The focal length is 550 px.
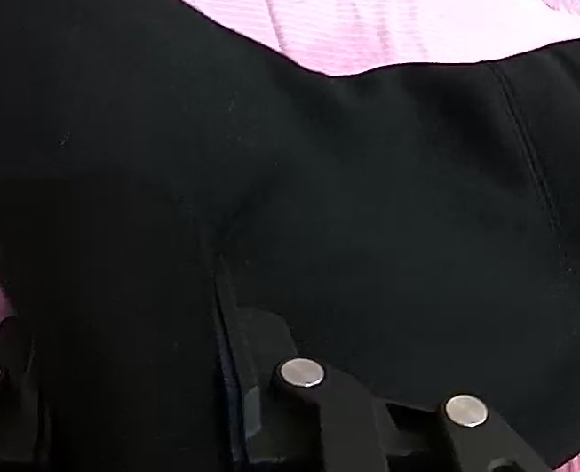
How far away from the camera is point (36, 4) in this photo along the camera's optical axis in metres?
0.134

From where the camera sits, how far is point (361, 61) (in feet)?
1.041

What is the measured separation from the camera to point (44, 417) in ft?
0.244

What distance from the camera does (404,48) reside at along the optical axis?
34.8cm

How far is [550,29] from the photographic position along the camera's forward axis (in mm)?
500

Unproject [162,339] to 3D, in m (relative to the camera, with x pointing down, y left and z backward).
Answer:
(0.019, 0.022, -0.097)

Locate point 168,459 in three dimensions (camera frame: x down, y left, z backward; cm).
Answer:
(3.8, 1.8, -8.5)

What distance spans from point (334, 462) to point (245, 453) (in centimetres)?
1.4

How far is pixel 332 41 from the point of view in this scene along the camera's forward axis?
315mm

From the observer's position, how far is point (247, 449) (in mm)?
75

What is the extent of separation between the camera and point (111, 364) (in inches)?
3.52

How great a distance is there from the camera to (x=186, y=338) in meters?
0.099

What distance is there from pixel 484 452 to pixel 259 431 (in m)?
0.033

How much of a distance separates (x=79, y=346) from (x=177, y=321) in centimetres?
1.9

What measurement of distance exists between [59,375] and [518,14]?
527 millimetres

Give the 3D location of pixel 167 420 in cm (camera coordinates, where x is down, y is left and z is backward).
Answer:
(3.2, 1.9, -8.8)
